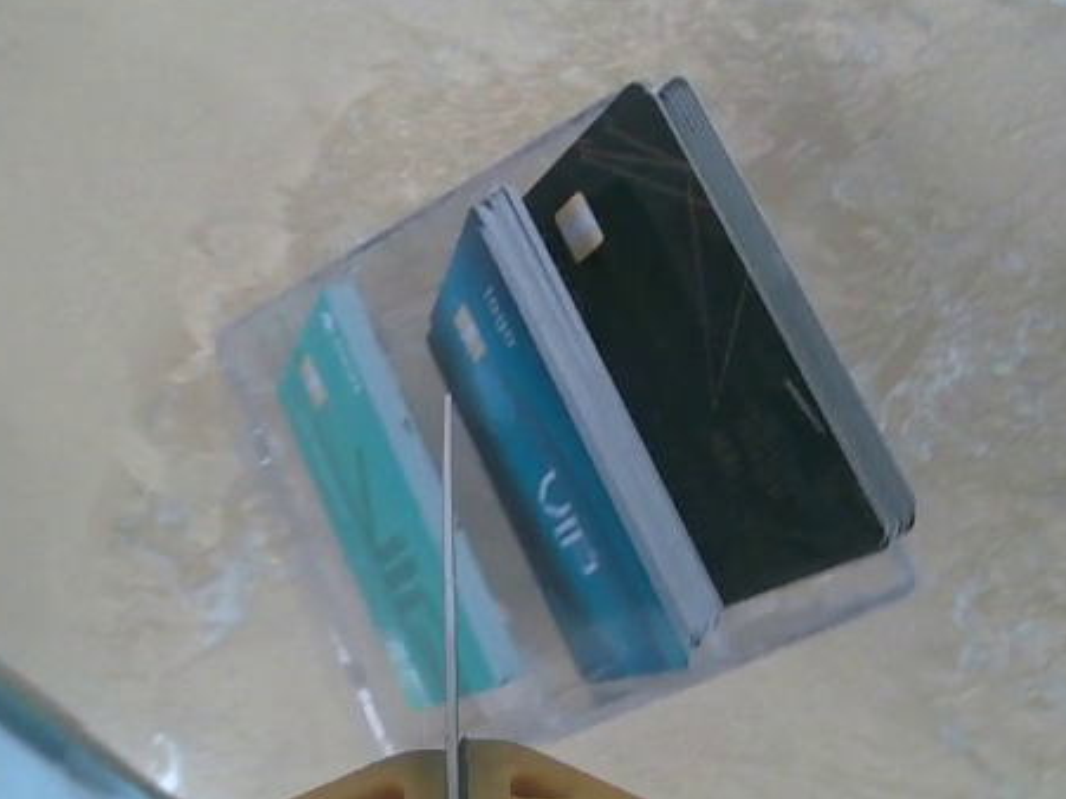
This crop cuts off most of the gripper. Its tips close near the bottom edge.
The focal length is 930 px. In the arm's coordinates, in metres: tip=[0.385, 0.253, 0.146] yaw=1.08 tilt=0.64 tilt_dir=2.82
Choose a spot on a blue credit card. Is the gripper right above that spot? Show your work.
Blue credit card: pixel (611, 615)
Spot straight below the gripper: (534, 684)
Offset right in the picture ~ 0.017 m
Offset up in the picture ~ 0.016 m
Picture right, in the arm's axes = (cos(yaw), sin(yaw)) = (cos(1.08), sin(1.08)) = (0.471, 0.882)
Picture up, in the arm's axes = (-sin(yaw), cos(yaw)) = (-0.882, 0.471)
Move = offset right * picture right + offset up * picture up = 0.017 * (0.471, 0.882) + 0.016 * (-0.882, 0.471) = (-0.006, 0.023) m
Target = tip + move = (0.385, 0.253) + (-0.006, 0.023) = (0.379, 0.276) m
Distance to move = sqrt((-0.006)**2 + 0.023**2) = 0.024 m
Lined up (within 0.02 m)? 0.024 >= 0.02, so no
